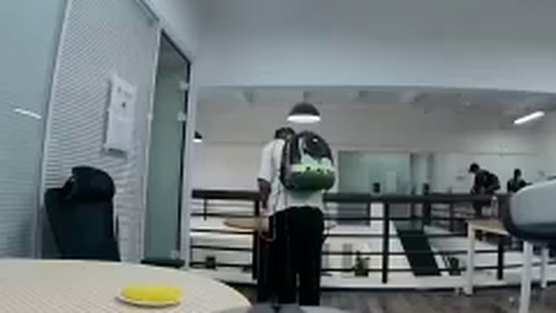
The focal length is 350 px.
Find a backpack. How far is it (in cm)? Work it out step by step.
Location: (306, 154)
Endpoints: (308, 133), (308, 191)
Size in pixels = 191 - 133 = 58 px
Real size ~ 36.0 cm
Depth = focal length * real size / size in pixels = 350 * 36.0 / 58 = 217.2 cm
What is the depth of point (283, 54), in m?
3.536
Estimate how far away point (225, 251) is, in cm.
377.2
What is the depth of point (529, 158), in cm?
407.3
